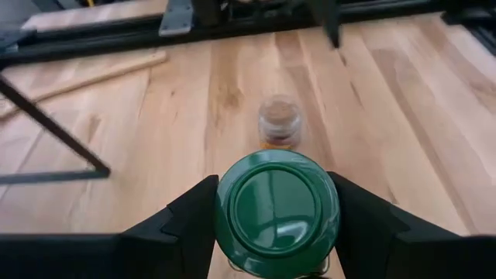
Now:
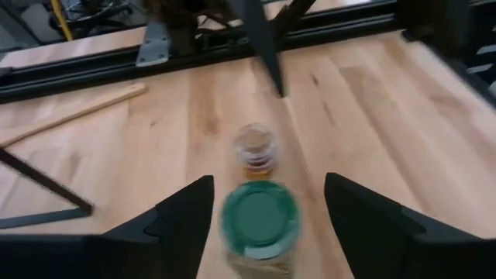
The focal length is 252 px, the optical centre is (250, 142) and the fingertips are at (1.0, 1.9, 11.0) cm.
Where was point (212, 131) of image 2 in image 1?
[233, 104]
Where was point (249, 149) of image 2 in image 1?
[273, 121]
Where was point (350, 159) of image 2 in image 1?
[377, 143]
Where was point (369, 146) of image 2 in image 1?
[398, 131]
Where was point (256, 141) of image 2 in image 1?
[281, 112]
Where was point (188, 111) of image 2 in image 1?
[209, 83]
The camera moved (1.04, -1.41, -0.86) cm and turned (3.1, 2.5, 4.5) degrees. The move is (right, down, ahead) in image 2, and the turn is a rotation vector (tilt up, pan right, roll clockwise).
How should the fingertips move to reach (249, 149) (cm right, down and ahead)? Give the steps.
In image 1: (273, 121)
Lens distortion: small
With the camera's turn undone = (273, 121) rotated by (-3.1, -2.5, -4.5) degrees = (261, 133)
Shift in y = 133 - 149 = -16 px
Pixels from centre = 133 - 142 = -9 px
Depth = (focal length * move down - pixels from centre * move ahead) / shift = (252 * (-1.41) - (-9) * (-0.86)) / (-16) = (-355.32 - 7.74) / (-16) = -363.06 / (-16) = 22.7 cm
Right of the camera = (x - centre x) * depth / focal length = (249 - 250) * 22.7 / 252 = -0.1 cm
Down from the camera = (y - centre y) * depth / focal length = (149 - 142) * 22.7 / 252 = 0.6 cm
Offset = (right, down, depth) - fingertips = (-0.1, 0.6, 22.7) - (1.0, 1.9, 11.0) = (-1.1, -1.3, 11.7) cm
Is that point where the fingertips would close? no
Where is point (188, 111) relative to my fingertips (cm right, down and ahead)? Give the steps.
In image 1: (209, 83)
Lens distortion: small, but the parallax is too slight for a reliable depth
Estimated depth ≈ 35.0 cm
Right of the camera ≈ -8.5 cm
Down from the camera ≈ -4.2 cm
Offset = (right, down, depth) - fingertips = (-8.5, -4.2, 35.0) - (1.0, 1.9, 11.0) = (-9.5, -6.1, 24.0) cm
Is that point where the fingertips would close? no
